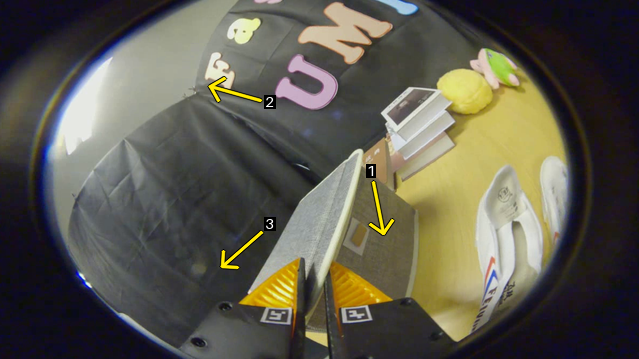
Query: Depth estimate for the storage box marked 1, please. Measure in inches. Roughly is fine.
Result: The picture puts the storage box marked 1 at a depth of 8 in.
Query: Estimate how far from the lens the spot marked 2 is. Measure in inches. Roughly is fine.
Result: From the look of it, the spot marked 2 is 39 in from the camera.
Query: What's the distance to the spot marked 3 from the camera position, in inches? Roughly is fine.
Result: The camera sees the spot marked 3 at a depth of 25 in.
